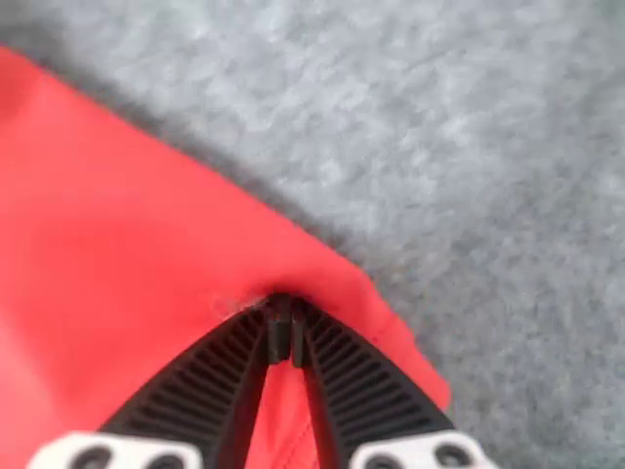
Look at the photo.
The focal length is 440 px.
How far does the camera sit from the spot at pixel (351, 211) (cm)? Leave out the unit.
11
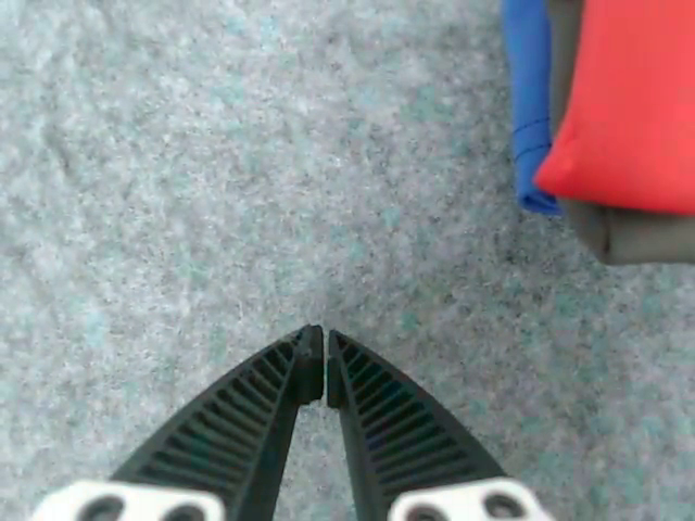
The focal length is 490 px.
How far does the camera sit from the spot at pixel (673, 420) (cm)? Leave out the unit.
13
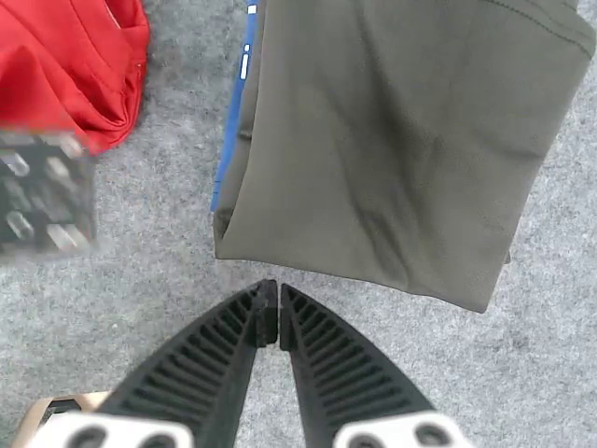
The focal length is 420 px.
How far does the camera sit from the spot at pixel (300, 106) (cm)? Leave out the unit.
20
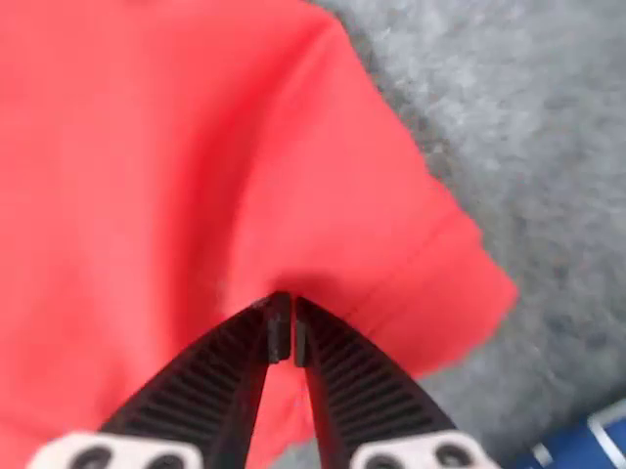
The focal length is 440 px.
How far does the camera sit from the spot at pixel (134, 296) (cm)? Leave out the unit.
13
